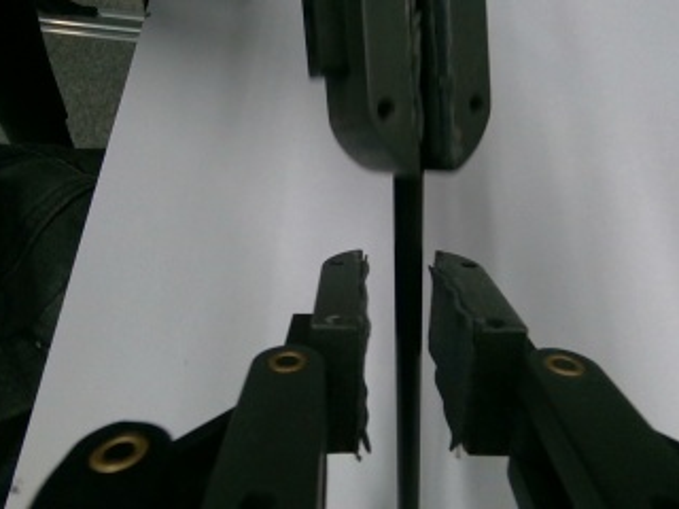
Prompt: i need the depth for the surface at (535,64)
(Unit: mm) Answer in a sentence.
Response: Measured from the camera, the surface at (535,64) is 229 millimetres away.

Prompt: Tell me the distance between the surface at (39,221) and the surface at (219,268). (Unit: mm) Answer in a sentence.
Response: The segment joining the surface at (39,221) and the surface at (219,268) has a length of 141 millimetres.

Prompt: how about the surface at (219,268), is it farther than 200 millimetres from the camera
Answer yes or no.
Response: No

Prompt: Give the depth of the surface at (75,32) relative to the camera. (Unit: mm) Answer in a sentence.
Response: The distance between the camera and the surface at (75,32) comes out to 993 millimetres.

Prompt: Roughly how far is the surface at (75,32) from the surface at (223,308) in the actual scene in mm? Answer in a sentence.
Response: The distance of the surface at (75,32) from the surface at (223,308) is about 1094 millimetres.

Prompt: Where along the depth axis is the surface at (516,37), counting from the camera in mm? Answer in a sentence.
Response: From the viewpoint of this photo, the surface at (516,37) is 236 millimetres away.

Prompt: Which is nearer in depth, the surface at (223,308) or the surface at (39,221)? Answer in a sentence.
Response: Between the surface at (39,221) and the surface at (223,308), the nearer to the camera turns out to be the surface at (223,308).

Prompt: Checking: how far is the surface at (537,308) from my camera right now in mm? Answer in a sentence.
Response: The camera is separated from the surface at (537,308) by 174 millimetres.

